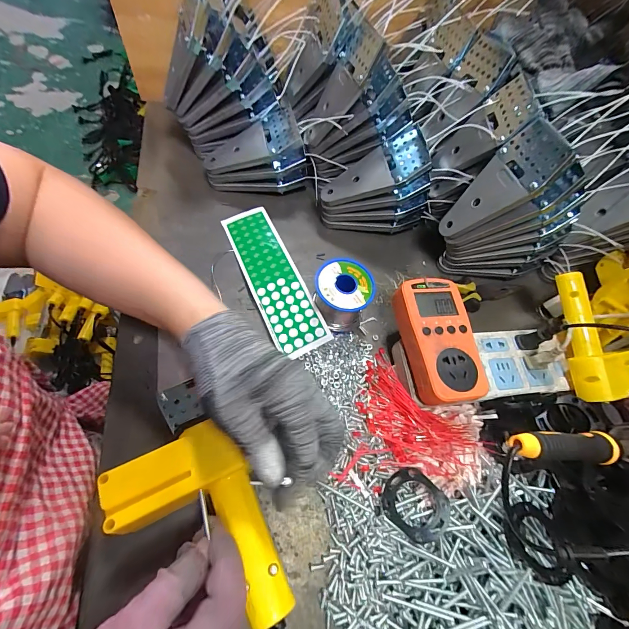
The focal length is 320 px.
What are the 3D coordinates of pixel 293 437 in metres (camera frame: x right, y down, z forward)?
(-0.013, 0.081, 0.208)

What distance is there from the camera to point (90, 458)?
28.7 cm

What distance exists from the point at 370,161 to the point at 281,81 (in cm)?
21.1

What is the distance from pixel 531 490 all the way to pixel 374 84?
463 millimetres

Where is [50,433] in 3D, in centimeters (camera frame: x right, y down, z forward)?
(-21.9, 9.9, 26.3)

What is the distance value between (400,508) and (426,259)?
318mm

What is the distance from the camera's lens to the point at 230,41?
38.5cm

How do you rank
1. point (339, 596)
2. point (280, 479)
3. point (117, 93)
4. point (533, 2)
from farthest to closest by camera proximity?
point (117, 93) → point (533, 2) → point (339, 596) → point (280, 479)

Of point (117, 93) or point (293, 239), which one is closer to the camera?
point (293, 239)

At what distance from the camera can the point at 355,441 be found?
318 mm

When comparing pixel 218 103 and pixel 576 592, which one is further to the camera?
pixel 218 103

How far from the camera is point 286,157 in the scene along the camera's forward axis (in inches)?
16.83

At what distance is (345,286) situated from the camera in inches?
13.44

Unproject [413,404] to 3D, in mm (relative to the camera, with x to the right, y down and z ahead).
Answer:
(101, 92, 322)

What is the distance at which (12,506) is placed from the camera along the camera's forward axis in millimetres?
194

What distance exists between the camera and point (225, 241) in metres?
0.423

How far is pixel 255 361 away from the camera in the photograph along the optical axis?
0.704ft

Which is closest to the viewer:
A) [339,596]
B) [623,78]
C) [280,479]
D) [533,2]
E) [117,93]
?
[280,479]

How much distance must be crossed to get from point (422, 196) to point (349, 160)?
0.115 m

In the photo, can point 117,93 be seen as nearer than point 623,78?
No

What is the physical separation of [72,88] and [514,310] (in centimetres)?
263.8

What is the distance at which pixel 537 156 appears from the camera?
0.322 m

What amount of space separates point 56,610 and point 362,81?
1.712ft
